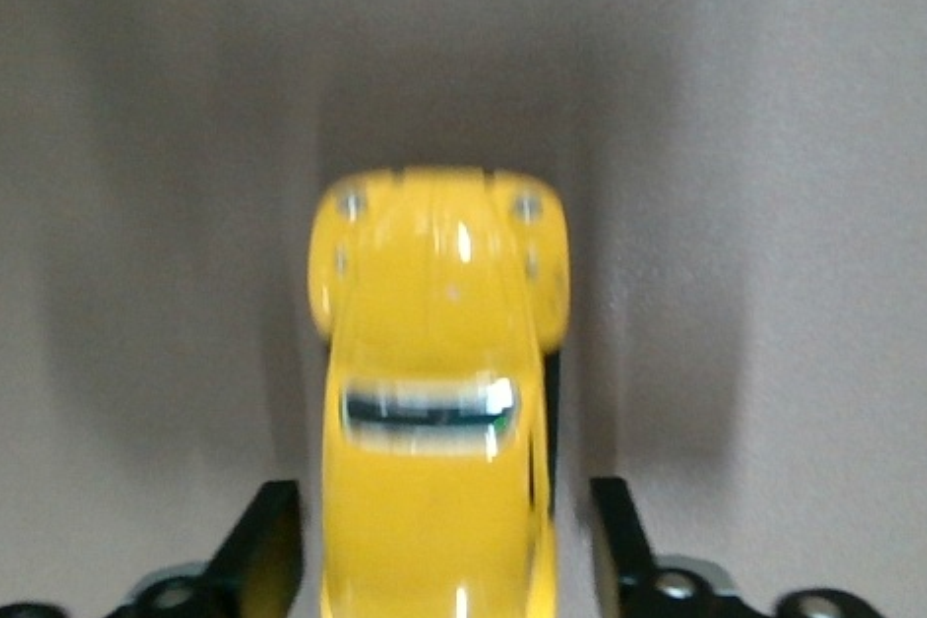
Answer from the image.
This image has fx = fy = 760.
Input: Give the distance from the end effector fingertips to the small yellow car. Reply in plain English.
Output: Distance from the fingertips to the small yellow car: 0.068 metres.
